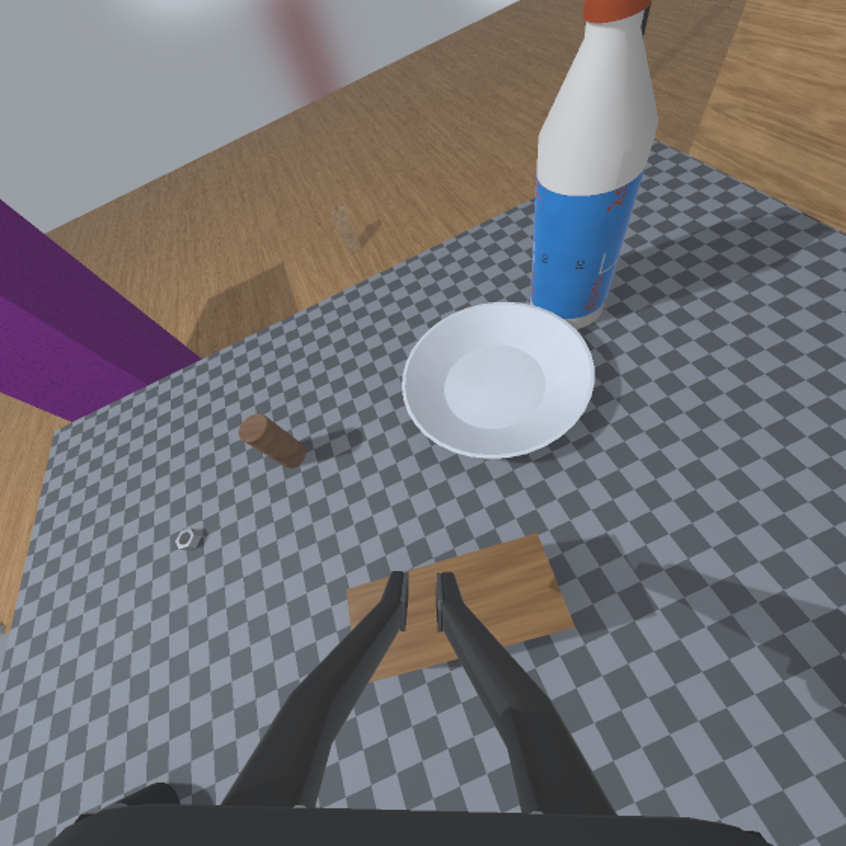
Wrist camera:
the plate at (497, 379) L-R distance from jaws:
right: 0.066 metres
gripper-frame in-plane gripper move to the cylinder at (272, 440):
left: 0.123 metres / up: 0.042 metres
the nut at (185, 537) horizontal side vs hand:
left
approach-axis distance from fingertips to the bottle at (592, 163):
0.076 metres
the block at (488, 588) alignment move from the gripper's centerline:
right: 0.036 metres / down: 0.029 metres
